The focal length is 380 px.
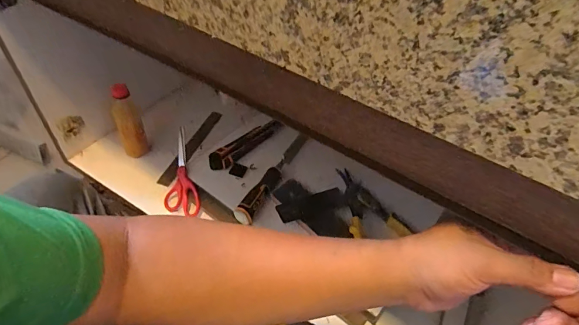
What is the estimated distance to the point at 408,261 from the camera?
0.30 meters

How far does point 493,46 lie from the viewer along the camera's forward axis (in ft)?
0.61

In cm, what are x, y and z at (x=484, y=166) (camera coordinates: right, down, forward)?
(14.4, 0.3, 27.9)

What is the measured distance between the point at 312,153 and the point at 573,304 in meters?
0.60

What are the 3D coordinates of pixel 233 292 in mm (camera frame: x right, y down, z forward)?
(-44, 103, 307)

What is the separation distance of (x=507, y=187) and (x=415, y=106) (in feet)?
0.35

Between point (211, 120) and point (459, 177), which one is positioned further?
point (211, 120)

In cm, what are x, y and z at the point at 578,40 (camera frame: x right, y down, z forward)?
(12.7, -5.3, 16.4)

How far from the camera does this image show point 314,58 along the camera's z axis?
0.26m

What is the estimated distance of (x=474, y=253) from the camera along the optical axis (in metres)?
0.28

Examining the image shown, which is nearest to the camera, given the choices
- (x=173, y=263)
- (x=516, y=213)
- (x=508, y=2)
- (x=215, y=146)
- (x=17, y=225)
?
(x=508, y=2)

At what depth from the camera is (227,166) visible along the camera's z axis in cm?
80.4

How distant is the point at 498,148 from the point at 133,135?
2.526ft

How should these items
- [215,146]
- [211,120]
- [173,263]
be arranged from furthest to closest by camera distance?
[211,120] → [215,146] → [173,263]

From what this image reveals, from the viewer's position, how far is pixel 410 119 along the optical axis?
0.24 meters

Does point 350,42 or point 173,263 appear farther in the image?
point 173,263

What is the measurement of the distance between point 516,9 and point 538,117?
58mm

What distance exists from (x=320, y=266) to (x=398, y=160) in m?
0.11

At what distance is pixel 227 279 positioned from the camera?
0.31 m

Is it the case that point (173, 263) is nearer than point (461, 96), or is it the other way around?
point (461, 96)

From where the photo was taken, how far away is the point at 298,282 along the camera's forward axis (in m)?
0.31

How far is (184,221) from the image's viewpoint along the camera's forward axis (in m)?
0.34

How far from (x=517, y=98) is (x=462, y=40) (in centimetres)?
4.1
